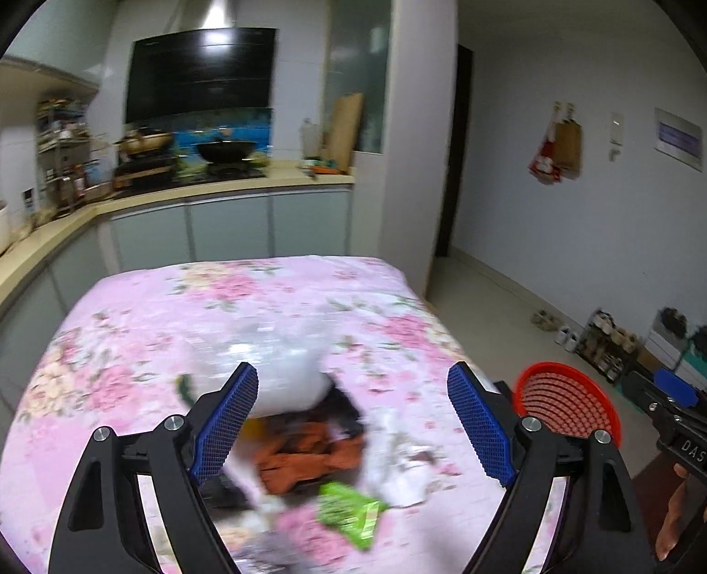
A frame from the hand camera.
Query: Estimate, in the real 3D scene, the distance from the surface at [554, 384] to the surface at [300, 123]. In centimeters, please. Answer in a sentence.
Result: It's about 175.0cm.
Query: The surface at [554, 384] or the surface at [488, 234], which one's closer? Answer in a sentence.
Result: That's the surface at [554, 384].
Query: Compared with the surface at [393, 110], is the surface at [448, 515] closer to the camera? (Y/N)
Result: Y
